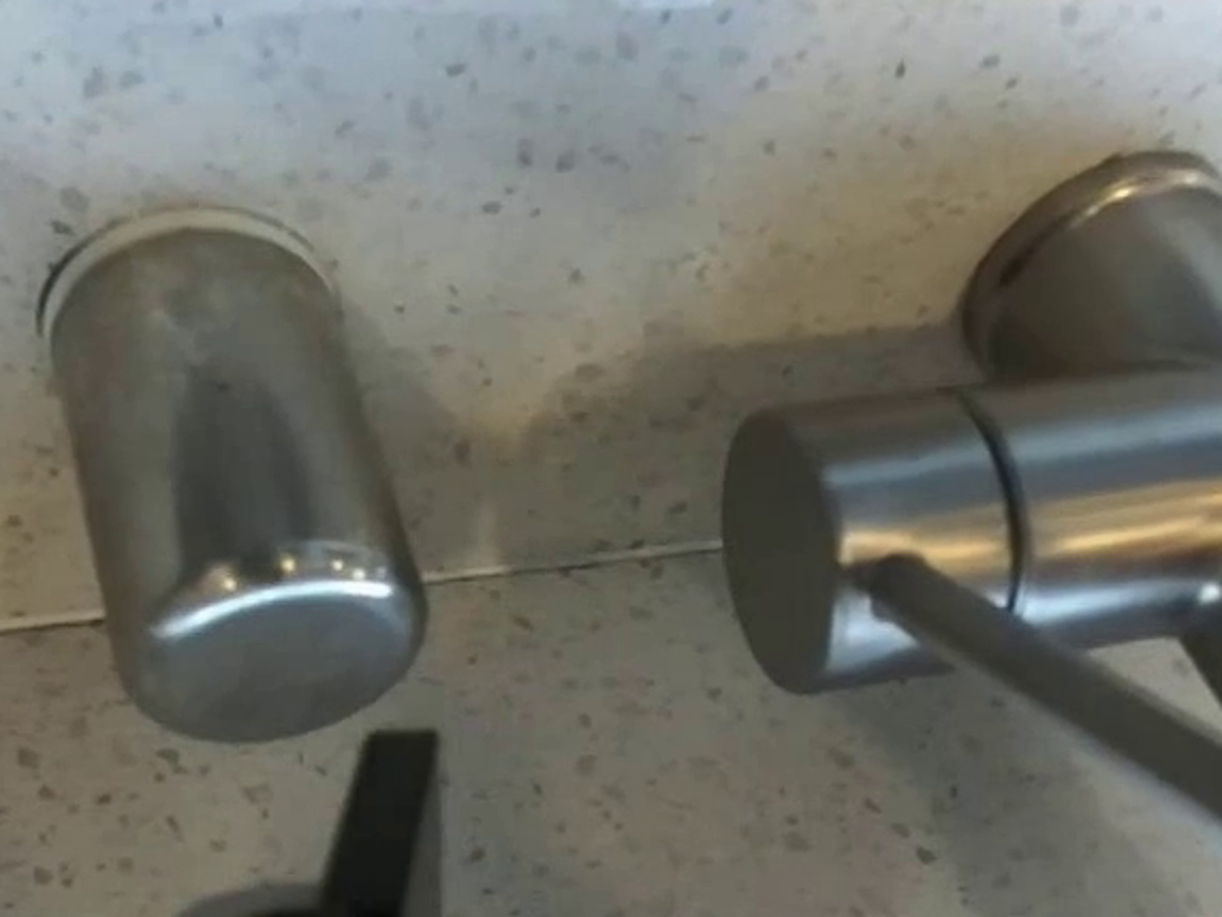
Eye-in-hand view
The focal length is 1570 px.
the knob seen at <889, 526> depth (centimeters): 23
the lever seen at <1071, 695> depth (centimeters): 19
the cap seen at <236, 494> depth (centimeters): 21
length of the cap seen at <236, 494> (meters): 0.08
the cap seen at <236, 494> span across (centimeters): 4
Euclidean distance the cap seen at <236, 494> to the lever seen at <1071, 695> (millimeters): 108
